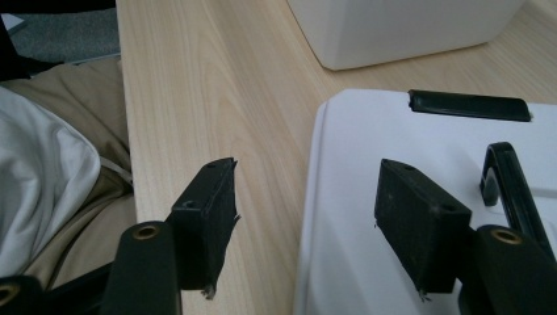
From the image, estimate how long the black latch located at (468,106) really is. Give it in centimeters. Tell me briefly. 7.0 cm or so.
Which is nearer to us in this shot, the lid located at (368,131) or the black handle located at (506,172)? Tell me briefly. The black handle, it seems.
